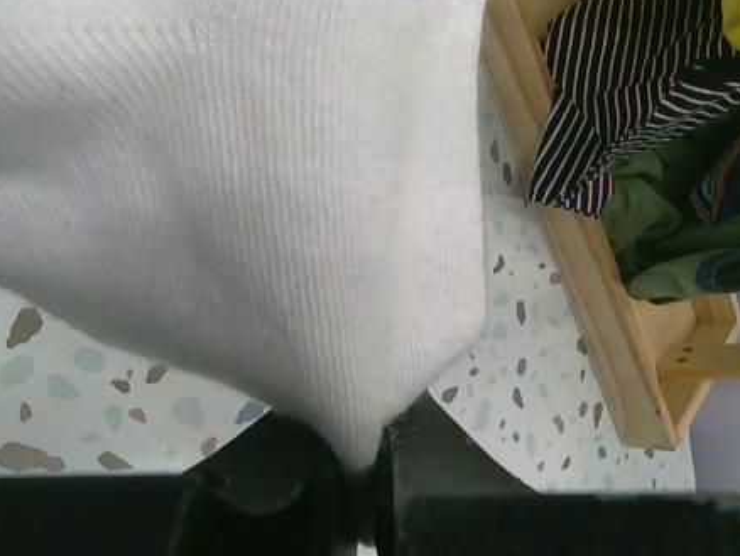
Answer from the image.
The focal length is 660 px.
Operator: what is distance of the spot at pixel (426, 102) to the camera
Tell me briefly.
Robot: 9.3 centimetres from the camera.
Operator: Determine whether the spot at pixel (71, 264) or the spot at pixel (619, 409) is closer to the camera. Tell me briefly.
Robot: The spot at pixel (71, 264) is closer to the camera.
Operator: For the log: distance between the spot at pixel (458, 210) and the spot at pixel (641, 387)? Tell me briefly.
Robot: approx 56.8 centimetres
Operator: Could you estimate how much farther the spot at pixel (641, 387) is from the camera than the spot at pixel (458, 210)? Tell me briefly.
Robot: About 50.3 centimetres.
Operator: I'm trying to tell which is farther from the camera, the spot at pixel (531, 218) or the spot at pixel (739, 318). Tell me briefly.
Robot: The spot at pixel (739, 318), I'd say.
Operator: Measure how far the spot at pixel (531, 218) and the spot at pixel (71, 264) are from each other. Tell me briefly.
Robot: Estimated: 52.9 centimetres.
